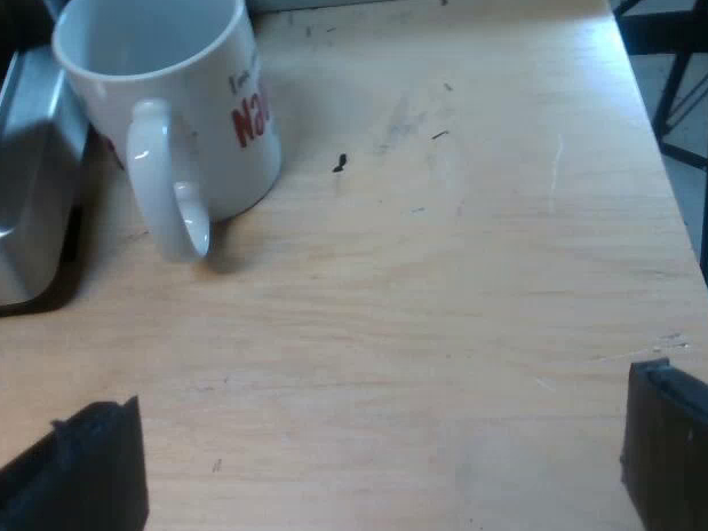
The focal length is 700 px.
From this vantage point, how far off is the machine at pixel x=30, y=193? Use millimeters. 312 mm, roughly.
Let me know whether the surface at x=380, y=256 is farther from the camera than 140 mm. yes
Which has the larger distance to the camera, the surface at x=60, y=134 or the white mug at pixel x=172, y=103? The surface at x=60, y=134 sits farther back.
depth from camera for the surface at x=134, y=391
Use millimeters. It's about 307 mm away.
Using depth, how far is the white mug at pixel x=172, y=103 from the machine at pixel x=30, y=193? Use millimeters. ~80 mm
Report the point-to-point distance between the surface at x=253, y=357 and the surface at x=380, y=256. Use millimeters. Roughly 77 mm.
